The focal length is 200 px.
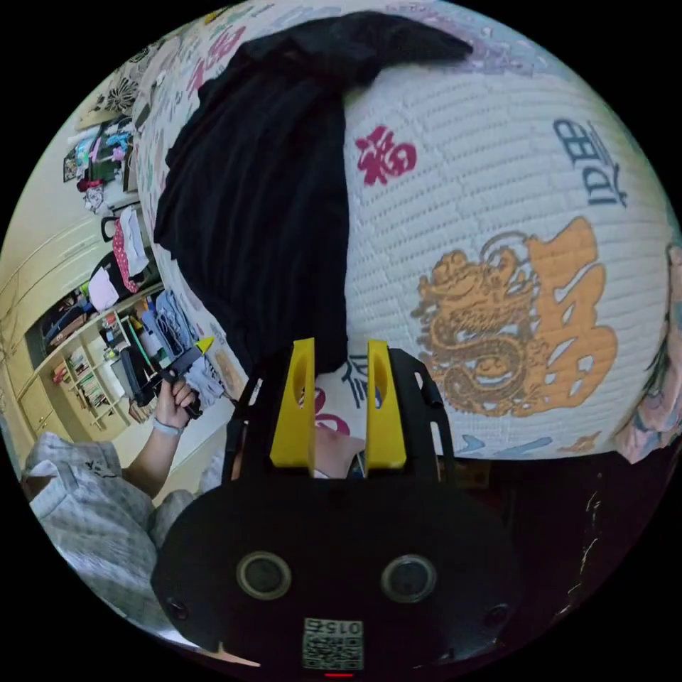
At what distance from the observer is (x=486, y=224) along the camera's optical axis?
0.097m

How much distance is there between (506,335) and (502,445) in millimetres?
147

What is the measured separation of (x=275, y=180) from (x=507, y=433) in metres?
0.358

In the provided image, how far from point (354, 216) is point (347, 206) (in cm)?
1.1

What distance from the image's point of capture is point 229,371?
1.906ft

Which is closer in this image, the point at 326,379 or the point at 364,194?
the point at 364,194

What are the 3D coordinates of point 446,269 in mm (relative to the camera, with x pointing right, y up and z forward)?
(79, 56, 130)

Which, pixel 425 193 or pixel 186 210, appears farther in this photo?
pixel 186 210

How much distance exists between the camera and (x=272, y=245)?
0.198 metres

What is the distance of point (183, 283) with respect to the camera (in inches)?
18.76

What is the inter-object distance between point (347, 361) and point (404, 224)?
0.547 feet

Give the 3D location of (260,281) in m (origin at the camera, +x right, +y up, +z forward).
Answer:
(-0.101, 0.081, 0.234)

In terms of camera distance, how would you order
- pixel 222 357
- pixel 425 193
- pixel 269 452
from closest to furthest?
1. pixel 269 452
2. pixel 425 193
3. pixel 222 357

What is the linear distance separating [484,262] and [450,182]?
0.198ft

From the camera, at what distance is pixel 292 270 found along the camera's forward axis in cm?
19.9

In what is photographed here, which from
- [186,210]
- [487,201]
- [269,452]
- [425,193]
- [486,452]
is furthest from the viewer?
[186,210]

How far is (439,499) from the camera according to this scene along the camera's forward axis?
0.042 m

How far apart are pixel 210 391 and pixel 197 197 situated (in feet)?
2.298

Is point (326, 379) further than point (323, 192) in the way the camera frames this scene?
Yes

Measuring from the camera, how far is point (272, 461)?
59 millimetres

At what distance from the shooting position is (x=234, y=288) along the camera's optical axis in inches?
10.66

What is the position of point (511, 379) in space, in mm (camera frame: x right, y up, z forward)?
(150, -30, 136)

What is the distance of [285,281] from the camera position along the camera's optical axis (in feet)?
0.699
